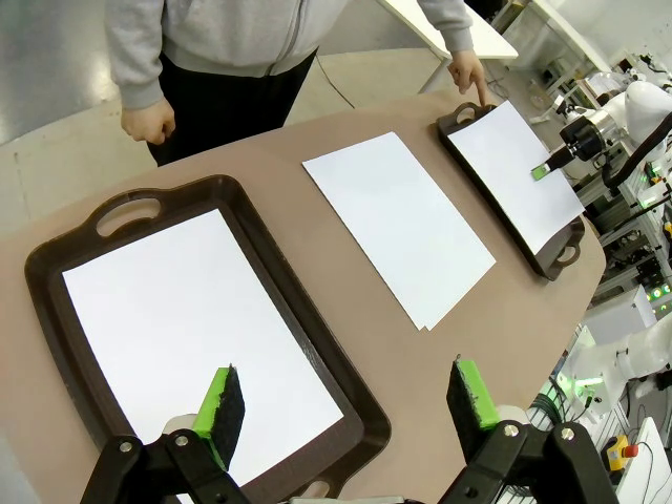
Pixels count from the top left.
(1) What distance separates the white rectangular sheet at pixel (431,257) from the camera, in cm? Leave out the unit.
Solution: 57.2
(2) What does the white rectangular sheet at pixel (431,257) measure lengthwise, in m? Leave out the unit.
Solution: 0.300
